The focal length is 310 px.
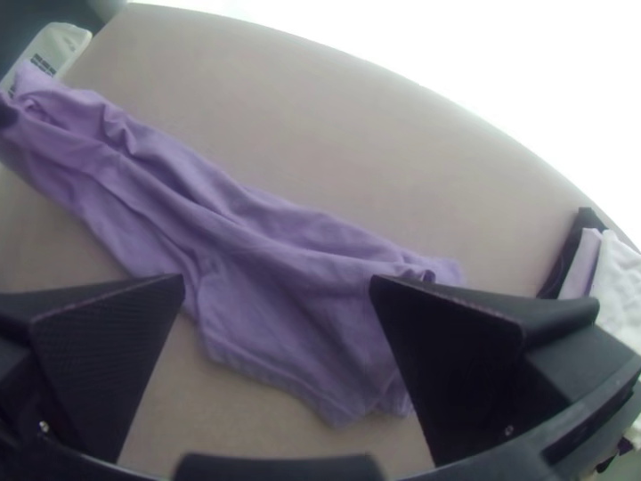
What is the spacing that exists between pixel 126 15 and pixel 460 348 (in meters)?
0.738

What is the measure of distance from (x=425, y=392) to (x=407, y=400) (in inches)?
7.13

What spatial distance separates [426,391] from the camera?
2.88 inches

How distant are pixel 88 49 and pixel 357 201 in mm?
628

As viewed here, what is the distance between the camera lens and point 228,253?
0.890 ft

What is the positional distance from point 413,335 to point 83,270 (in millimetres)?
389

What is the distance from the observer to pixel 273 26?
35.5cm

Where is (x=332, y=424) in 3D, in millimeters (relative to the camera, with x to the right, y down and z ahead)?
(17, 173, 249)

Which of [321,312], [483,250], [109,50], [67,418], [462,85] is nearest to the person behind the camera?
[67,418]

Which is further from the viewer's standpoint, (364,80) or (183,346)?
(364,80)

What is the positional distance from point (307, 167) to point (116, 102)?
32.4cm

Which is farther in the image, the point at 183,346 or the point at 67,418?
the point at 183,346

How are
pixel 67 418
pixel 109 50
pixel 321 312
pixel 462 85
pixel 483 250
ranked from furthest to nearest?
pixel 109 50 → pixel 462 85 → pixel 483 250 → pixel 321 312 → pixel 67 418

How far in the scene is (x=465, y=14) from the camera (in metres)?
0.284

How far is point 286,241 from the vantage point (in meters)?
0.264

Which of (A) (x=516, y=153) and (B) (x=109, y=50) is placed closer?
(A) (x=516, y=153)

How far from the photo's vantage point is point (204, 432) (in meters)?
0.255

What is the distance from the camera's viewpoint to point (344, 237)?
10.49 inches

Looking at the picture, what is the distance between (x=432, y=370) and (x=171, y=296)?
0.082 m

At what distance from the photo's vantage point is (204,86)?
0.339m

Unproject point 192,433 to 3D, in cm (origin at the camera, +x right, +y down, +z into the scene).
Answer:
(-12.4, 20.9, 25.5)

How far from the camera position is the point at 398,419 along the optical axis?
248 millimetres

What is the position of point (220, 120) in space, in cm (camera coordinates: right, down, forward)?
(-11.6, -14.0, 32.5)
